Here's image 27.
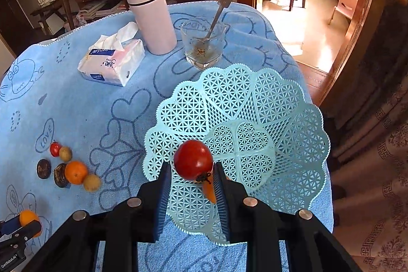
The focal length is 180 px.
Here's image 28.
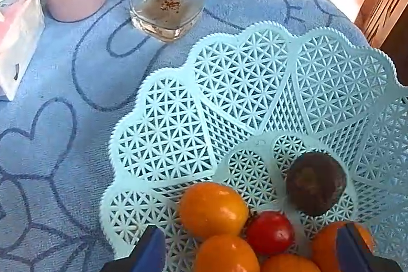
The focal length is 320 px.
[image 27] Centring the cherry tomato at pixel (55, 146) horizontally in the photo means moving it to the right.
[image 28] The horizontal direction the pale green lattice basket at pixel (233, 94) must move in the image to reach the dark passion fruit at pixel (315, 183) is right.
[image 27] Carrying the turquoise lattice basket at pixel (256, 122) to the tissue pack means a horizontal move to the left in the frame.
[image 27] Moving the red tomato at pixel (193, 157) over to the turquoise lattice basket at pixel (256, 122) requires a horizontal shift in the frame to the right.
